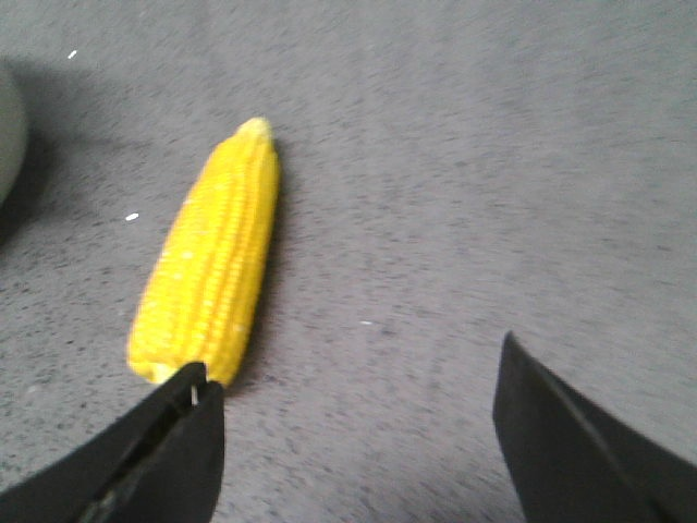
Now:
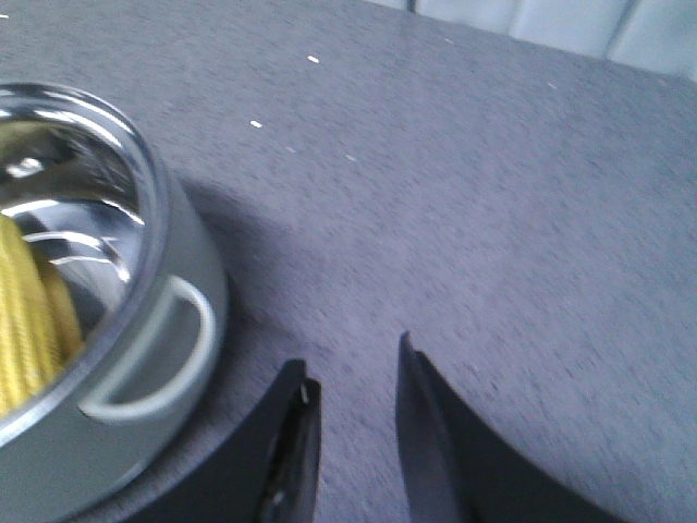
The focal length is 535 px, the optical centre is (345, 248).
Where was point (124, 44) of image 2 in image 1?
out of view
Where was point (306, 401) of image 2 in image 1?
on the gripper
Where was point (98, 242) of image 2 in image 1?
out of view
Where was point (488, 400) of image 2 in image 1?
[304, 140]
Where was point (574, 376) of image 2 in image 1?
[375, 108]
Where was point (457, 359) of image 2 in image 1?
[272, 120]
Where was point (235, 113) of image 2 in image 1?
[28, 0]
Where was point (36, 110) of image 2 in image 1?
out of view
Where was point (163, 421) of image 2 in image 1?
out of view
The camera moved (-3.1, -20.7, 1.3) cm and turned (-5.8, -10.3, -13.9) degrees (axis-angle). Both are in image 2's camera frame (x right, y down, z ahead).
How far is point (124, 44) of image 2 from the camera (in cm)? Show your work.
Same point in image 1: out of view, so can't triangulate
Estimated depth ≈ 54.7 cm
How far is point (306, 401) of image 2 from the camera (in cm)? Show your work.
Same point in image 1: it moves with the camera, so can't triangulate
Estimated depth ≈ 9.4 cm
